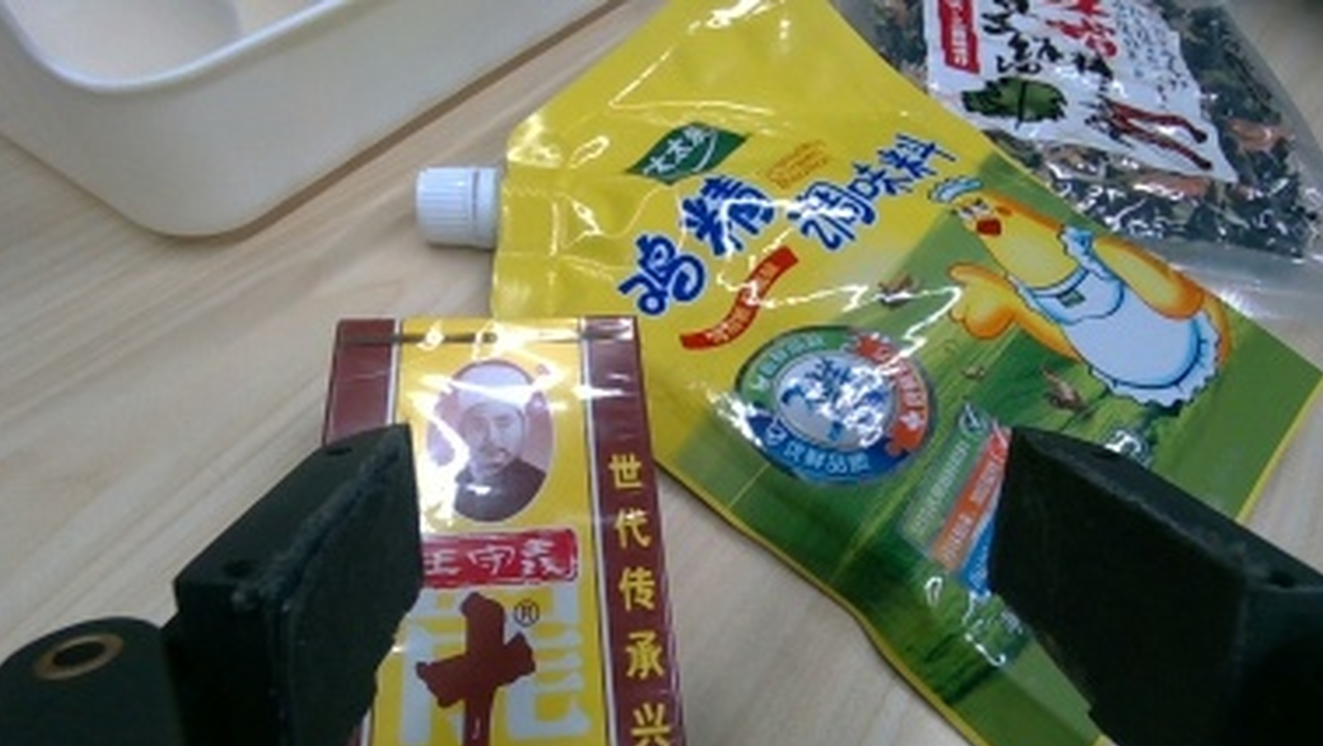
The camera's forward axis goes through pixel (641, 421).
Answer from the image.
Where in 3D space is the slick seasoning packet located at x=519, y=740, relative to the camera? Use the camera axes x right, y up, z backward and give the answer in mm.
-18, -48, -114
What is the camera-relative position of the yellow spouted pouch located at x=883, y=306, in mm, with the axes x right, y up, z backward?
57, 27, -178
